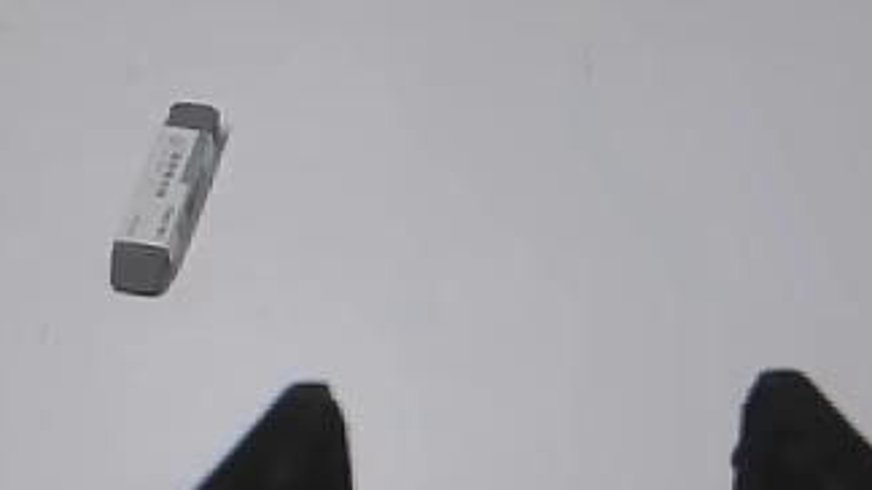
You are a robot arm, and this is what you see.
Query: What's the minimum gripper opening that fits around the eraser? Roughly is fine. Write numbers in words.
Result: Two centimetres.
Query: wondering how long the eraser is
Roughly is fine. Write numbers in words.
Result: Six centimetres.
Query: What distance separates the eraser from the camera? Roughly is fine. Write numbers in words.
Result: Thirty-eight centimetres.
